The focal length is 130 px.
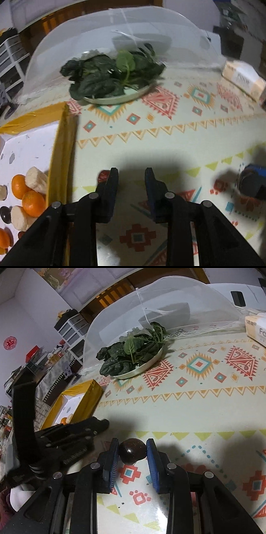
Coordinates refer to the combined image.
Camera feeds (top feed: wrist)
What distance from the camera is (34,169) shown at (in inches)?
4.47

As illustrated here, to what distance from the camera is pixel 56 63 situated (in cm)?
33.8

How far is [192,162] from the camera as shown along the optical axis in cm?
14.5

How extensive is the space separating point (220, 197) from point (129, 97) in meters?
0.21

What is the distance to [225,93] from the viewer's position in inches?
9.38

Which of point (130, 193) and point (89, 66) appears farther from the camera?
point (89, 66)

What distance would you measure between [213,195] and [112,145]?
148 mm

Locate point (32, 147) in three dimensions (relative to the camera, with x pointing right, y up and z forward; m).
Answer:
(-0.181, -0.025, 0.173)

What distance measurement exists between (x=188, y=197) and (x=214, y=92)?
244 millimetres

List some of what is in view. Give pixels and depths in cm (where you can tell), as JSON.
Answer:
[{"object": "raised white mesh food cover", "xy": [96, 35]}, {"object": "yellow-rimmed white box", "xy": [62, 143], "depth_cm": 14.0}]

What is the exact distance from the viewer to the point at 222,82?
273mm

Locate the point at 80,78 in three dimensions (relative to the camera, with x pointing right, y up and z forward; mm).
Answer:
(-109, 115, 230)

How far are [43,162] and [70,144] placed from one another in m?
0.06

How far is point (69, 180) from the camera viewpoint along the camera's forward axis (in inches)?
5.56

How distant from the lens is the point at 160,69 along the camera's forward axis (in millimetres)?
209

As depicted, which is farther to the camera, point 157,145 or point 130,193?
point 157,145

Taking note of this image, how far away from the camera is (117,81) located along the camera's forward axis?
0.21 meters

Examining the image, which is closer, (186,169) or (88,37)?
(186,169)
